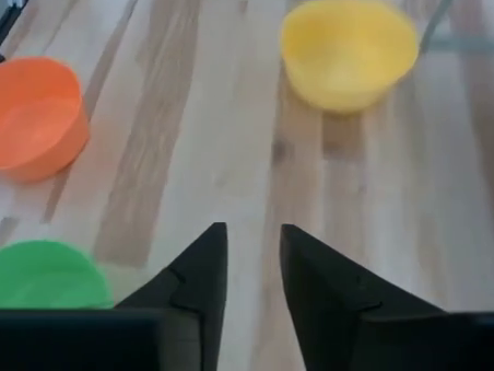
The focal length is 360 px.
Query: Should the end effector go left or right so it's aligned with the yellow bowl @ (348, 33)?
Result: Right, no doubt.
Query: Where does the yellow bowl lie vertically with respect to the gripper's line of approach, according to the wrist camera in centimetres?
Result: Estimate: 6.7 centimeters up.
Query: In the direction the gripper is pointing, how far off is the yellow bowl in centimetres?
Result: Approx. 28.9 centimeters.
